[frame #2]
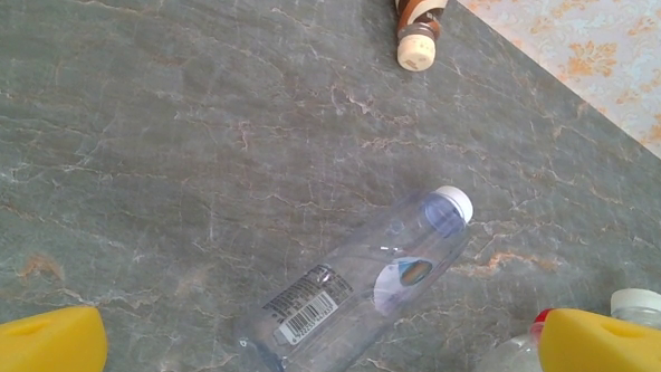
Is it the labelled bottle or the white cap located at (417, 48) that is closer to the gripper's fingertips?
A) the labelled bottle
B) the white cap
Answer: A)
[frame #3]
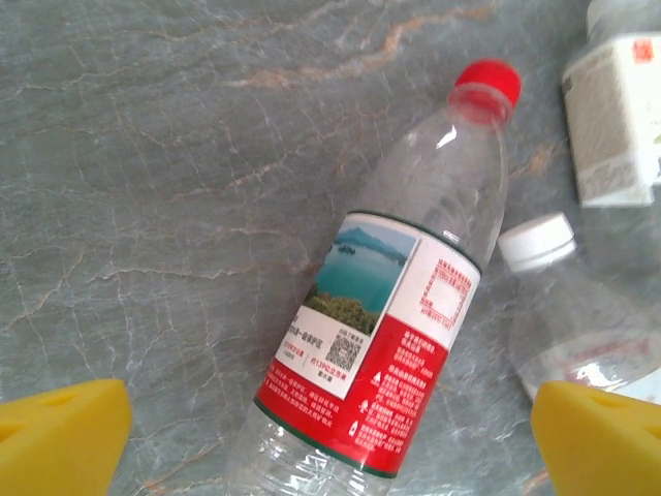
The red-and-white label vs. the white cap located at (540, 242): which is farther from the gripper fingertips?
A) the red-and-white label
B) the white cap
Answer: B)
